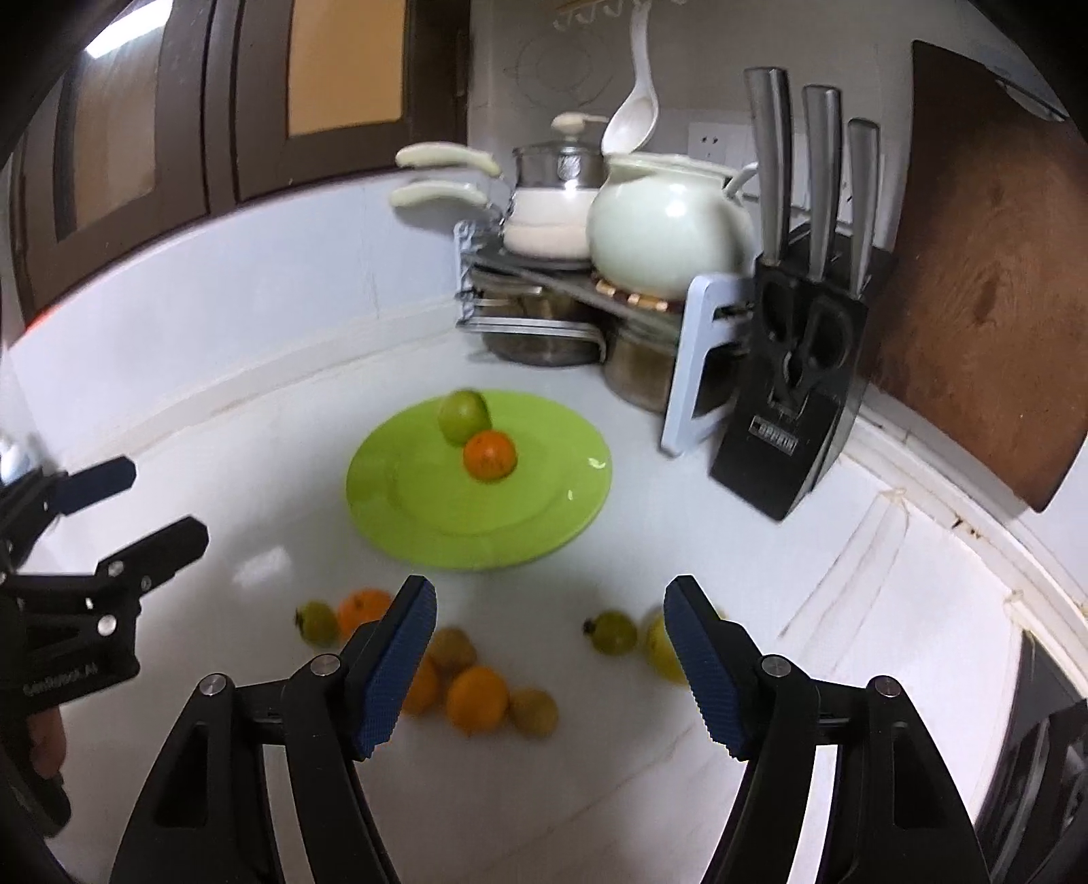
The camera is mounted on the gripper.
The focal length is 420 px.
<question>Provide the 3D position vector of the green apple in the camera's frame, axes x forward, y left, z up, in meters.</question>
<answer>(0.357, 0.074, 0.046)</answer>
